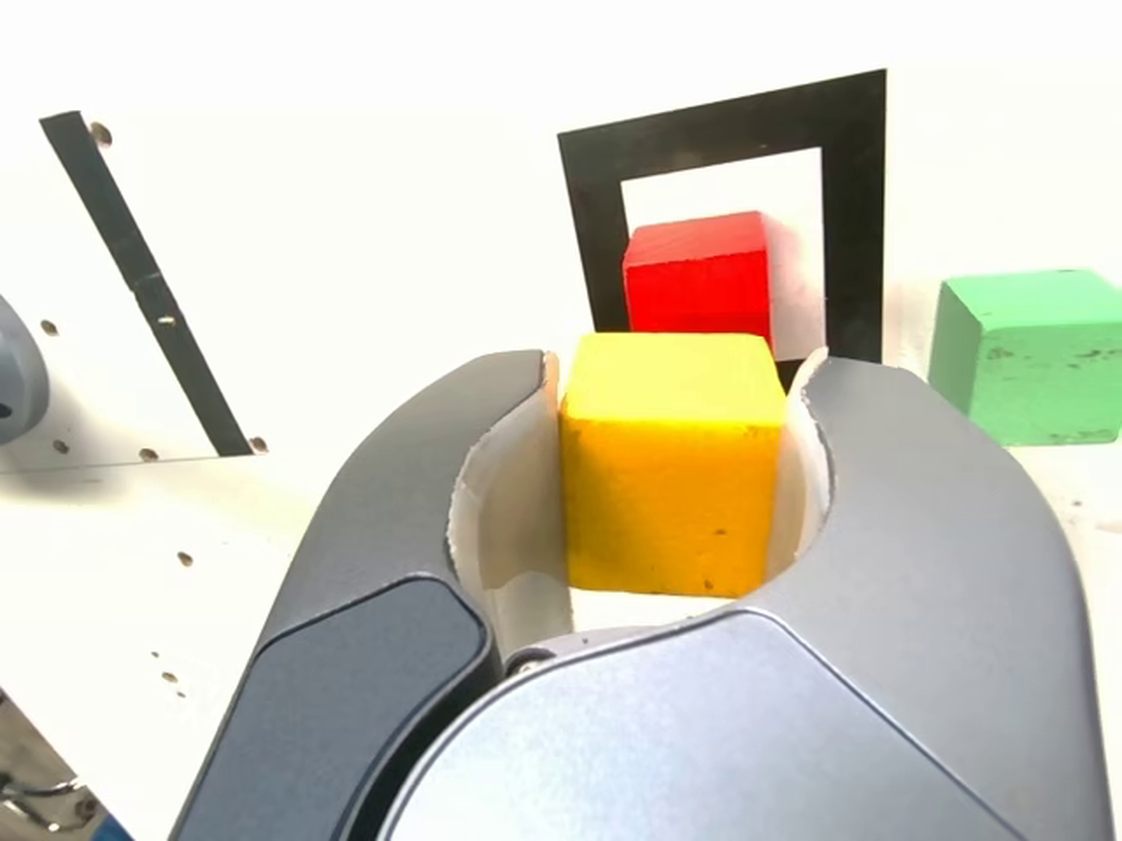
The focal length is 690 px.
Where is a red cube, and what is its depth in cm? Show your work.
Location: (695, 275)
Opposite edges: (625, 284), (767, 277)
Span in the image = √((767 - 625)² + (284 - 277)²) = 142 px
Real span ≈ 4.0 cm
Depth = focal length × real span / span in the image = 690 × 4.0 / 142 = 19.4 cm
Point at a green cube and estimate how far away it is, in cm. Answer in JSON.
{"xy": [1026, 349], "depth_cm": 18.6}
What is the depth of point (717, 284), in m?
0.194
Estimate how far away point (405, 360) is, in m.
0.274
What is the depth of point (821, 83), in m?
0.197
